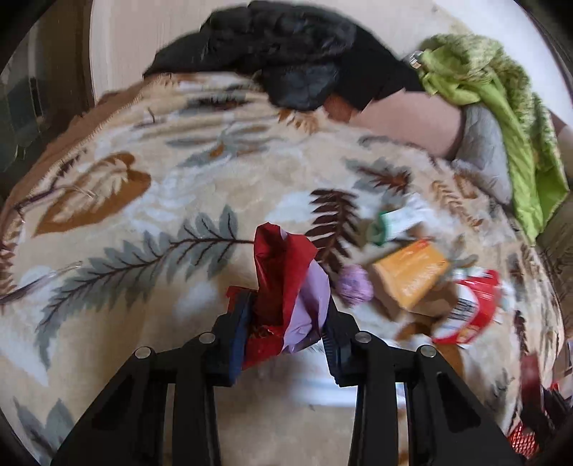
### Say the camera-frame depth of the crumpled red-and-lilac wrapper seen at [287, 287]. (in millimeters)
~83 mm.

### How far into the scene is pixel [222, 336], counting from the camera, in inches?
~3.1 in.

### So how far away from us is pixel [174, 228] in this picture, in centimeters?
~17.0 cm.

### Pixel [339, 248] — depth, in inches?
~8.1 in.

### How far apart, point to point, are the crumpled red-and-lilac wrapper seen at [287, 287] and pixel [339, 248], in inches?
~5.3 in.

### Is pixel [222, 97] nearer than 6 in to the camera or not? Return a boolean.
False

